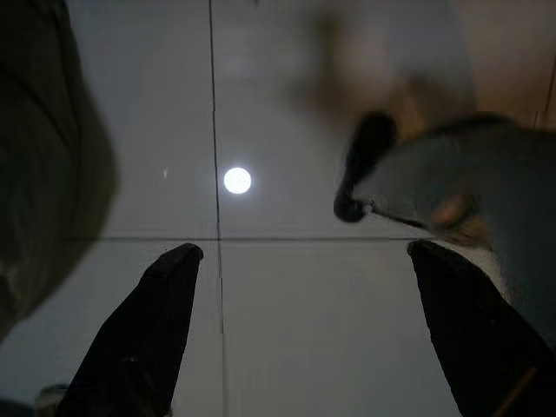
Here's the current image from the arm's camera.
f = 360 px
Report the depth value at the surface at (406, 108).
23.1 inches.

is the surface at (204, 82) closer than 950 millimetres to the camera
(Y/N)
Y.

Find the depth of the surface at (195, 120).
23.8 inches.

